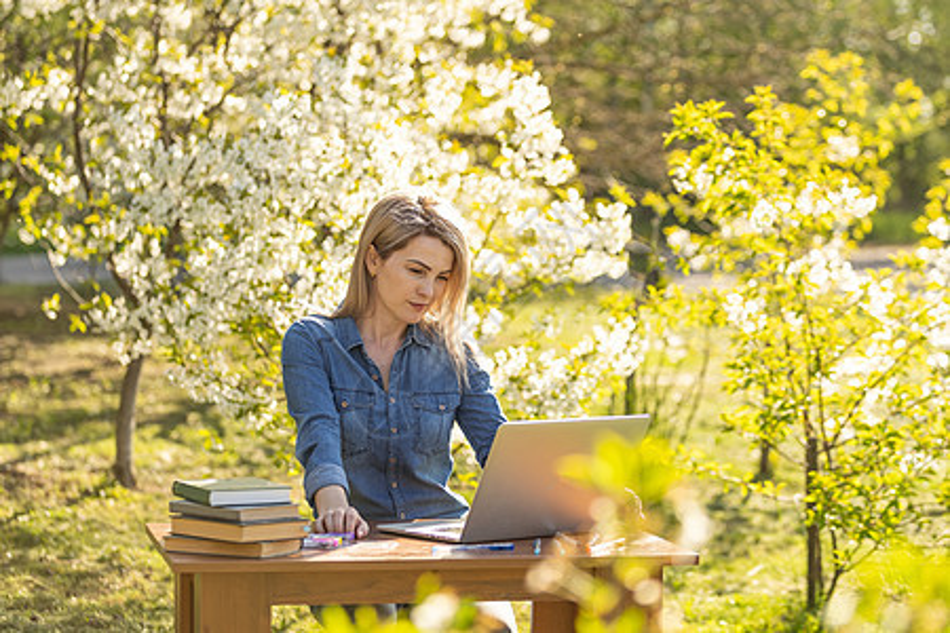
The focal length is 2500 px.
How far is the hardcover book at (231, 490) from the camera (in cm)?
512.2
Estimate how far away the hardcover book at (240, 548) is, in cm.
514.4
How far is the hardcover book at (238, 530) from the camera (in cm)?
510.4
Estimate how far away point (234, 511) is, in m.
5.089
